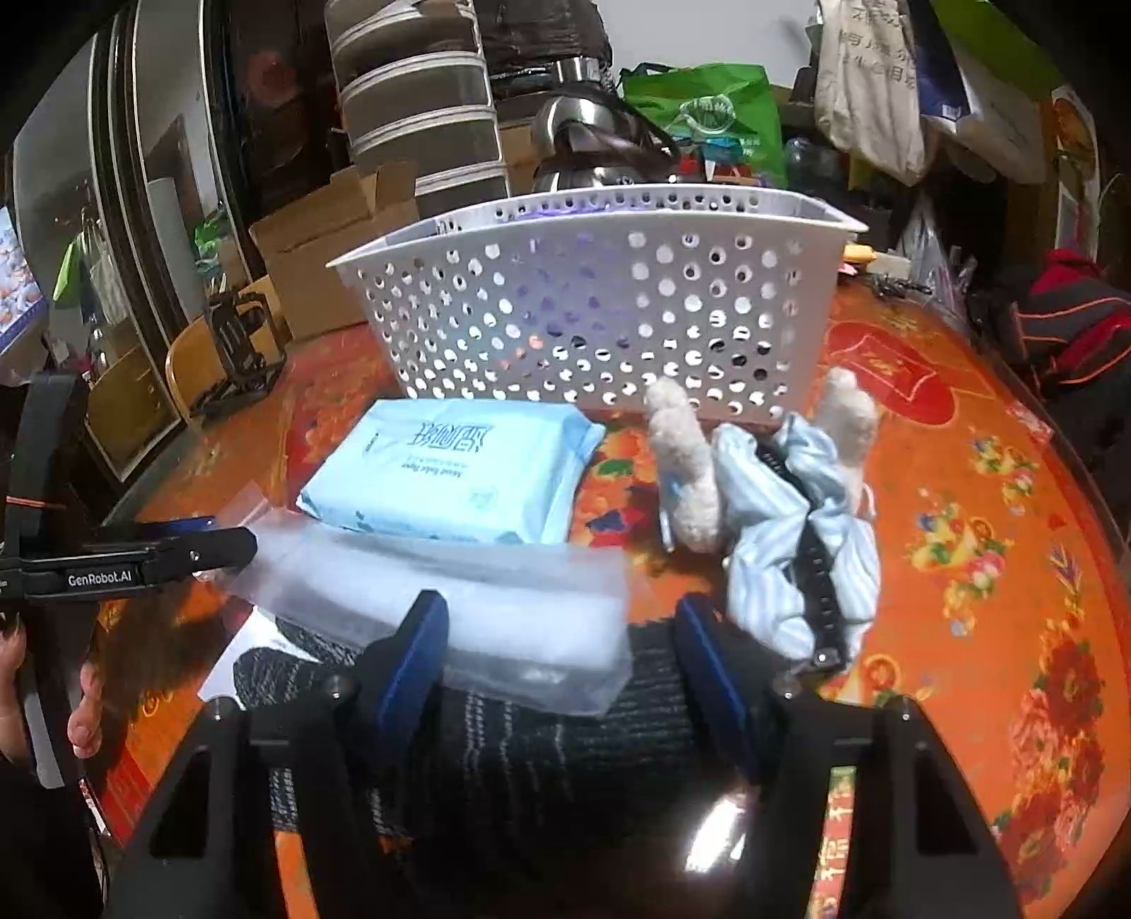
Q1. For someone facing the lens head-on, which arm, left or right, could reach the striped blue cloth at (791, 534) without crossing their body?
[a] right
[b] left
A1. [b] left

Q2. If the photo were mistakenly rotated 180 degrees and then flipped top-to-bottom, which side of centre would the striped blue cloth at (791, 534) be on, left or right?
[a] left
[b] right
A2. [a] left

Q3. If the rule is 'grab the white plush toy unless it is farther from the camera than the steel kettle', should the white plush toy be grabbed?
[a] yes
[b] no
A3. [a] yes

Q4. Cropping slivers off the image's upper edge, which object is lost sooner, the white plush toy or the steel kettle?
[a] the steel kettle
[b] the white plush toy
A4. [a] the steel kettle

